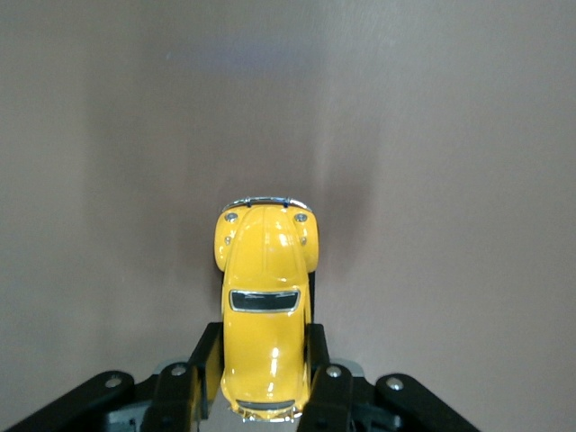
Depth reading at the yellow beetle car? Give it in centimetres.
approx. 14.1 cm

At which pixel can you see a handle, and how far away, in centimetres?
can't see any handle

